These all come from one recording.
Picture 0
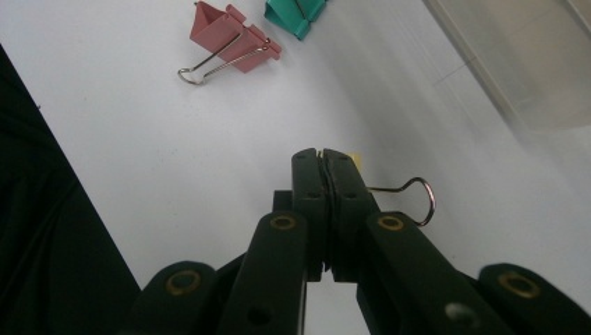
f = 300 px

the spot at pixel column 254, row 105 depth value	18 cm
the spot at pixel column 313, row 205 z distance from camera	8 cm
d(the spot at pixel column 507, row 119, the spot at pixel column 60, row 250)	34 cm
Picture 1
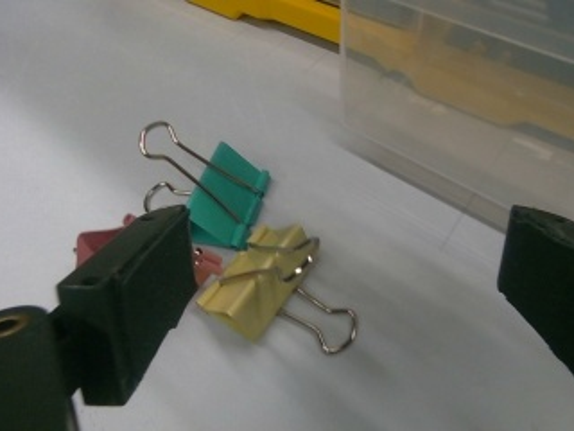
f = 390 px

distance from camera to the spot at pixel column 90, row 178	20 cm
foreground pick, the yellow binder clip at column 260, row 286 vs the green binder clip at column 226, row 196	the yellow binder clip
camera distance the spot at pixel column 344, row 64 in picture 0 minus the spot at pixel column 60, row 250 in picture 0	-7 cm
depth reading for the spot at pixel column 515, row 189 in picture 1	17 cm
